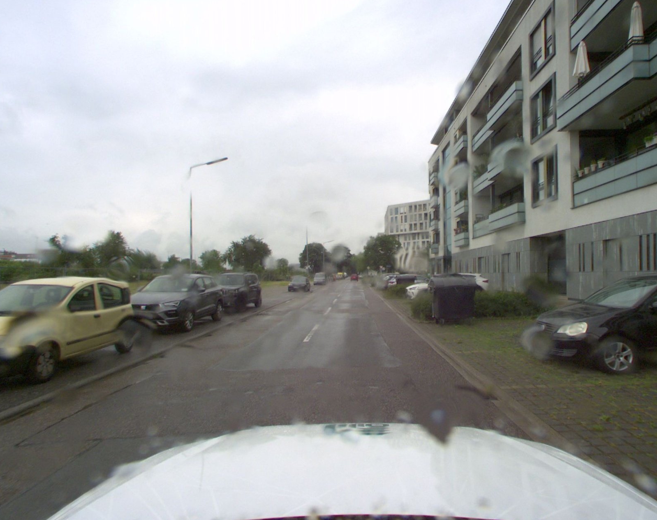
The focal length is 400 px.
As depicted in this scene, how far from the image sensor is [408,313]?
17.0 meters

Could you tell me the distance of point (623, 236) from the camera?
560 inches

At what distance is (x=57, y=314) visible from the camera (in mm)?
6582

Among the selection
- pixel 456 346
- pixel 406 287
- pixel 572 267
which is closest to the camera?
pixel 456 346

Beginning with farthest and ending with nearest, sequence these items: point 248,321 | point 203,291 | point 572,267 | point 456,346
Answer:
point 572,267
point 248,321
point 203,291
point 456,346

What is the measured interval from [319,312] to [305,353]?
30.9ft

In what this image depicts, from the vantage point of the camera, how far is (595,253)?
52.2 ft

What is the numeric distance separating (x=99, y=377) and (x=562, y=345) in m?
7.37

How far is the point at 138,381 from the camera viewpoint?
21.5 ft

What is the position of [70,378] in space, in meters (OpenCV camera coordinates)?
(-4.11, 1.89, 6.61)

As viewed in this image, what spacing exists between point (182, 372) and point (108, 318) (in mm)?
2053

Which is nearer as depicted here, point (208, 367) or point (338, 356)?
point (208, 367)

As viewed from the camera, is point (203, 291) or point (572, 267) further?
point (572, 267)

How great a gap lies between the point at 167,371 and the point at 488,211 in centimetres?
3120

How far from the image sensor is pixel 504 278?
26.3 meters

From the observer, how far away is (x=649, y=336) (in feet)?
18.1

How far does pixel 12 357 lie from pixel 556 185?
2091 cm

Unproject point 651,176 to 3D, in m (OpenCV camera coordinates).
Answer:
(10.90, -2.78, 12.87)

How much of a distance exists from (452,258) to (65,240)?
64610 millimetres

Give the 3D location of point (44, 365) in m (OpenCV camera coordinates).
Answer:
(-4.22, 1.56, 6.18)

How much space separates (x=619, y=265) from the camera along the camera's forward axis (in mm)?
14588

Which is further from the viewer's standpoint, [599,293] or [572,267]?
[572,267]

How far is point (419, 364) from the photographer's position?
7.02 meters
